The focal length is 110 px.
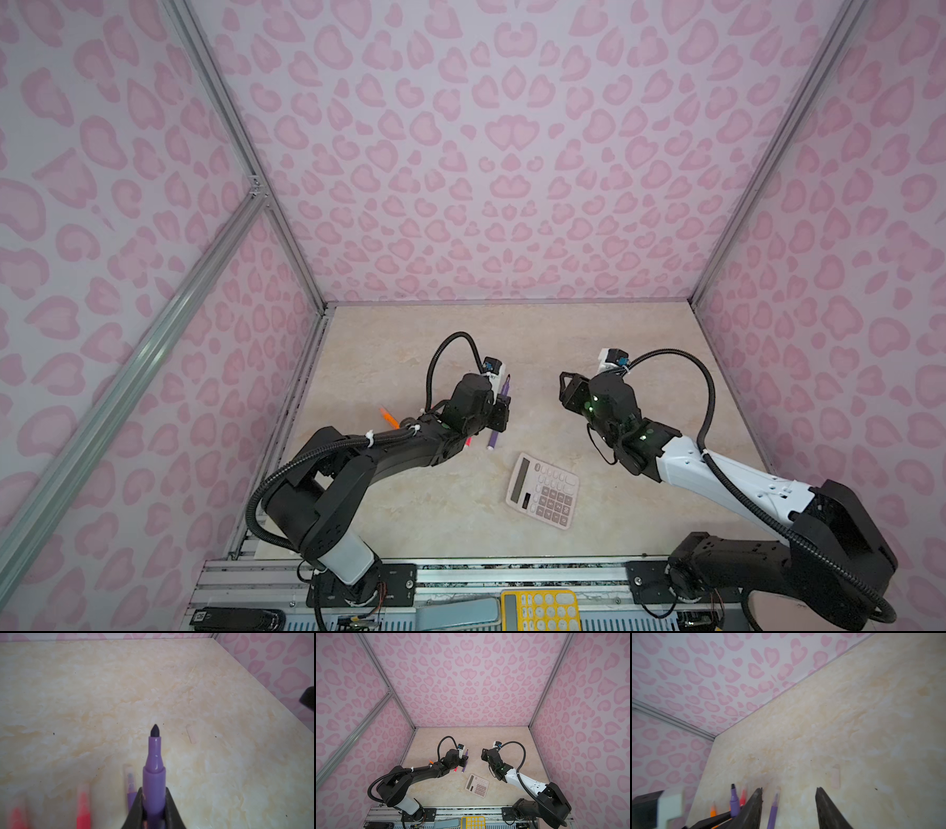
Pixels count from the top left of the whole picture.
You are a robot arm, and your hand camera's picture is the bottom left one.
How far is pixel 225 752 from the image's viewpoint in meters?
0.25

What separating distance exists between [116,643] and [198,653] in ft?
1.01

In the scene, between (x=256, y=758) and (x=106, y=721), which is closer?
(x=106, y=721)

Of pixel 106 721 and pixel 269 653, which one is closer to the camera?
pixel 106 721

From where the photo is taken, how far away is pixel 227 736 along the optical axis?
27.3 centimetres

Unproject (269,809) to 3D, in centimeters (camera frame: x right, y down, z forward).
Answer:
(22.8, 14.4, 21.4)

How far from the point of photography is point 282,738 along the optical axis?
319 millimetres

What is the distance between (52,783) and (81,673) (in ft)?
0.72

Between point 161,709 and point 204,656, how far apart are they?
339mm

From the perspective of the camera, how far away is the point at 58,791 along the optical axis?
0.15 m

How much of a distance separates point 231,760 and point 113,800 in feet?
0.82

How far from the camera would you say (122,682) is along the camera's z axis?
0.27 metres

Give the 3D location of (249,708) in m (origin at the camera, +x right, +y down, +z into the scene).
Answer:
(0.308, -0.066, 0.348)

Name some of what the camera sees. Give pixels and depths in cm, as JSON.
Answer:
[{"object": "pink-red pen", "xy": [83, 811], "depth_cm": 14.4}, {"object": "purple pen", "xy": [154, 777], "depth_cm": 6.4}]

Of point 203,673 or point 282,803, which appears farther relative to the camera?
point 203,673

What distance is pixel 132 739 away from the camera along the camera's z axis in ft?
0.70

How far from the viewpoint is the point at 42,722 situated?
18.9cm

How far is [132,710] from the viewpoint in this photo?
242 mm
